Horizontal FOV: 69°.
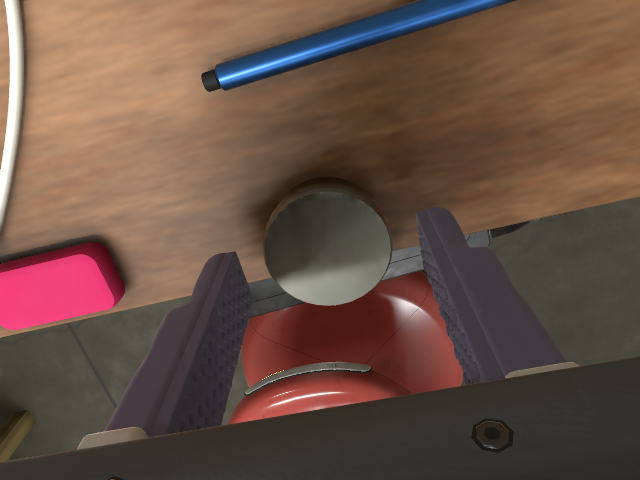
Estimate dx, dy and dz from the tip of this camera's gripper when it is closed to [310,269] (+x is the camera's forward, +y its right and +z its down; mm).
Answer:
(4, -7, 4)

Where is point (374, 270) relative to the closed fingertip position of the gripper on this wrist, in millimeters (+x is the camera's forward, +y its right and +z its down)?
(4, 15, 5)

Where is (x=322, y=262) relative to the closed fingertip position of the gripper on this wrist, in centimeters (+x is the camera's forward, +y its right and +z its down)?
(0.3, -0.3, 0.2)

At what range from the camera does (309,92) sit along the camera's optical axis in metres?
0.153

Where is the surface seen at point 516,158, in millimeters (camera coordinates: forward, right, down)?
(162, 69, -29)

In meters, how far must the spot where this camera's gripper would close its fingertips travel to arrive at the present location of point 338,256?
0.003

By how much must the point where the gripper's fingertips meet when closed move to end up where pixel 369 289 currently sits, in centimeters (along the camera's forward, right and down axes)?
(0.7, 1.4, 1.1)

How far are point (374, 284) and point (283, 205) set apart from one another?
0.137 feet

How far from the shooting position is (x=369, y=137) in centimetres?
15.9

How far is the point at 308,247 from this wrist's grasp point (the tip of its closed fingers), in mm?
8

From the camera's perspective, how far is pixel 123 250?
17.8 cm

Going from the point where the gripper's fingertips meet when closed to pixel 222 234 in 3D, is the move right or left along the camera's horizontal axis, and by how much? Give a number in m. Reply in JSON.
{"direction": "left", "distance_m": 0.040}

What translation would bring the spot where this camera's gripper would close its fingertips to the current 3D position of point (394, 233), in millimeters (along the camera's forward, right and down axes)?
(21, 25, -8)

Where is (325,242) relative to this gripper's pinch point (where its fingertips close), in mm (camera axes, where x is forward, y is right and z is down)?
(0, -2, -5)

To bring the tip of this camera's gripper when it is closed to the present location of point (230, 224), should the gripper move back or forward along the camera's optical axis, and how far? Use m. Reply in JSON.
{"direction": "forward", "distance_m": 0.020}

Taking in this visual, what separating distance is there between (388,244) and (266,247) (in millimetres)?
40

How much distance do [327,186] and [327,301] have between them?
41 mm

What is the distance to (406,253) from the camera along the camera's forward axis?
2.223 ft

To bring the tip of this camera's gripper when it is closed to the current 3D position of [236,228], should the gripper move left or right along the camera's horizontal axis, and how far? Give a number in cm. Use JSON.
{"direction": "left", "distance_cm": 3.5}

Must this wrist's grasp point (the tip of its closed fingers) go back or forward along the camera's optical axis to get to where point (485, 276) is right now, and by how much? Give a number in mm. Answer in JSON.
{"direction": "back", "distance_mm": 48}
